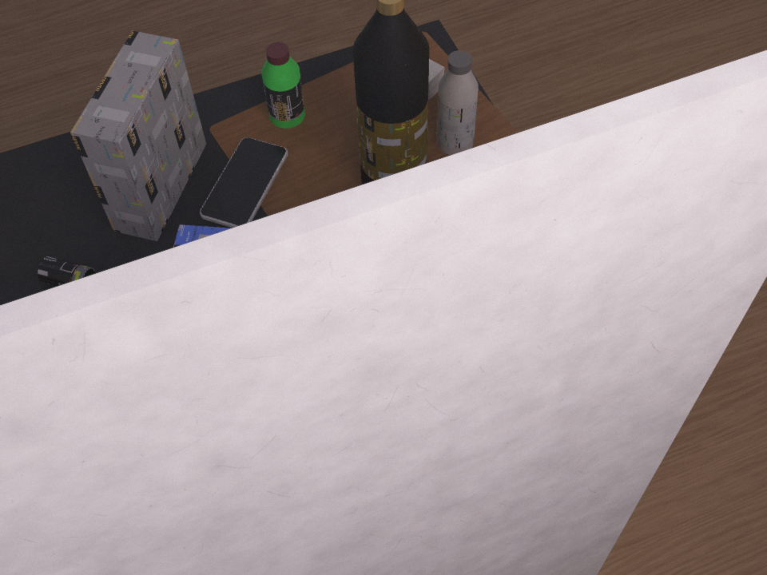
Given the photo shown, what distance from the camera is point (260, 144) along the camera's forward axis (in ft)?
4.373

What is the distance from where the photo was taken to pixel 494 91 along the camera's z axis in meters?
2.581

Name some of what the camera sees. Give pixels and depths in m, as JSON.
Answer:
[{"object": "bottle", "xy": [391, 93], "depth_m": 1.110}]

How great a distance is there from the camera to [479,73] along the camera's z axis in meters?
2.617

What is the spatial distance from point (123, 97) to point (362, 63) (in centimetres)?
28.5

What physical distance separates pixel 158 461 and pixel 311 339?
0.161 m

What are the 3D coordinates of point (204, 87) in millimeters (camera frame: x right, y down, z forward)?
(-481, -539, 2613)

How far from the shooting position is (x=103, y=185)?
118.4 cm

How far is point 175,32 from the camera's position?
2.730 m

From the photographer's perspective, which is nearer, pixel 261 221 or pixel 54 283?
pixel 261 221

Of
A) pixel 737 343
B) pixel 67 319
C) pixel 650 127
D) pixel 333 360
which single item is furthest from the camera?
pixel 737 343

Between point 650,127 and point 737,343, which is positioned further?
point 737,343

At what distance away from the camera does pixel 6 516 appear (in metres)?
0.696

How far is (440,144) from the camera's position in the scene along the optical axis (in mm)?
1322

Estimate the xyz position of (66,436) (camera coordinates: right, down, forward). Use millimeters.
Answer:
(-209, 98, 640)

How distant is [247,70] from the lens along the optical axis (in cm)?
264.3

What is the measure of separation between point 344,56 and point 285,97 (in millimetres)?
170

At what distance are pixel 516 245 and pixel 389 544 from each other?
0.541 meters
